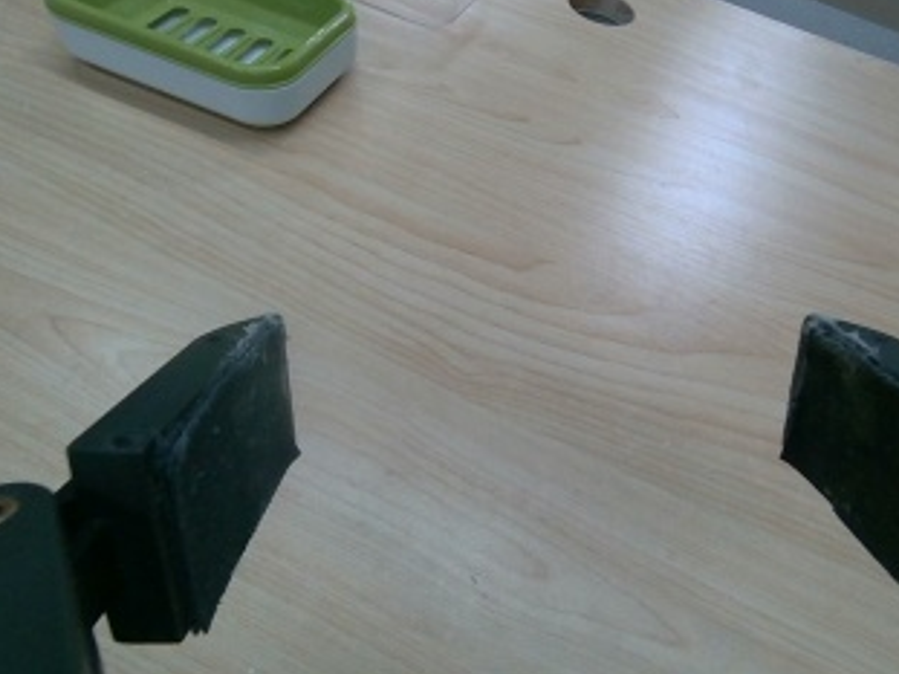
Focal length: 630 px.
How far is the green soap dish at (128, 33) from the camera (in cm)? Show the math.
Real span ≈ 13.6 cm
Opposite edges: (73, 54), (354, 54)
Span in the image = 354 - 73 = 281 px
Distance from the camera = focal length · real span / span in the image = 630 · 13.6 / 281 = 30.5 cm
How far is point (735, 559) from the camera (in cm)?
22.2
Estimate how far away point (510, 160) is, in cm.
33.2
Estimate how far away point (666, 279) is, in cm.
29.9
